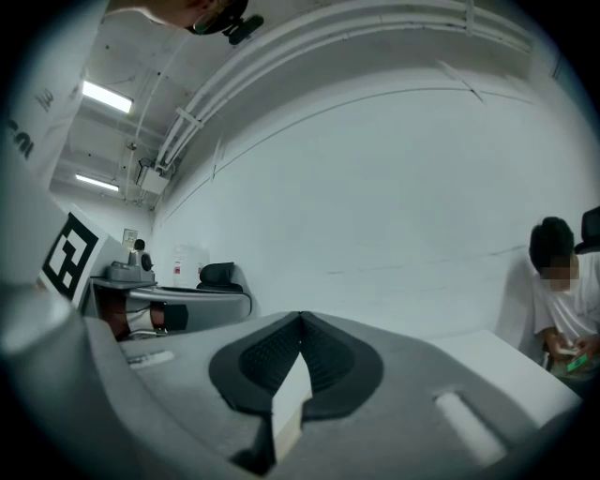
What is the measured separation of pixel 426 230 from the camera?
18.71 inches

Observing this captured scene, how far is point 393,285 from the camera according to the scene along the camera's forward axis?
0.507 metres

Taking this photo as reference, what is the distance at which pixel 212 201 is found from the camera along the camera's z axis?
1269mm

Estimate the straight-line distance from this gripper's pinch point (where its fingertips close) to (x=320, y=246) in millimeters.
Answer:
585

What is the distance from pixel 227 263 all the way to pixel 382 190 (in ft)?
3.302

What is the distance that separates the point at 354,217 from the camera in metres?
0.626

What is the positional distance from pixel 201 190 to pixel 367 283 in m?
1.930

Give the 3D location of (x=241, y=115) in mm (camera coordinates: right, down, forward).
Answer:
(-791, -1633, 1436)

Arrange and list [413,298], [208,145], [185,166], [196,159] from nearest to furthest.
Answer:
[413,298]
[208,145]
[196,159]
[185,166]

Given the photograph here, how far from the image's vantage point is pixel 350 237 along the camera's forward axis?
0.623 meters

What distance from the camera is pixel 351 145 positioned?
0.683 m

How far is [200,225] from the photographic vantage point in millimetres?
1321

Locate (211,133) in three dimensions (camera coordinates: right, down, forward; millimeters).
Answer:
(-1519, -1788, 1825)

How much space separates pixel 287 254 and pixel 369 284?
43.6 cm

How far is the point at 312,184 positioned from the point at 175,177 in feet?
11.062

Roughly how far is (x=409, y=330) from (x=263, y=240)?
873 millimetres

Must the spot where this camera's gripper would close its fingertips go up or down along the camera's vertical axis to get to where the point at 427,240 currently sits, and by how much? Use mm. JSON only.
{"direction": "up", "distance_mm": 48}

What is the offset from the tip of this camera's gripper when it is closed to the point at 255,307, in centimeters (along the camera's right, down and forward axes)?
(-27.9, 37.6, 70.4)

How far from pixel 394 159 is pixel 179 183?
3336 millimetres

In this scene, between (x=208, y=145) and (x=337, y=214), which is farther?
(x=208, y=145)

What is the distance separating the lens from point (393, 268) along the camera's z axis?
519 mm

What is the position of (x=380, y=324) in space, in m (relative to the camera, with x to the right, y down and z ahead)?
(0.332, 0.361, 0.499)

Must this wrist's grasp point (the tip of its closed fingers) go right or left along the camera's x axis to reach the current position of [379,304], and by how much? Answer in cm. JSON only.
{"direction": "right", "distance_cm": 33.2}

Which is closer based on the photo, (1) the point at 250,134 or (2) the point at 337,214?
(2) the point at 337,214

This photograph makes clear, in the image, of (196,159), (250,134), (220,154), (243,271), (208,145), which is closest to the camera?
(243,271)

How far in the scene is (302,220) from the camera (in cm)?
75.0

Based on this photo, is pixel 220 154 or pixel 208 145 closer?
pixel 220 154
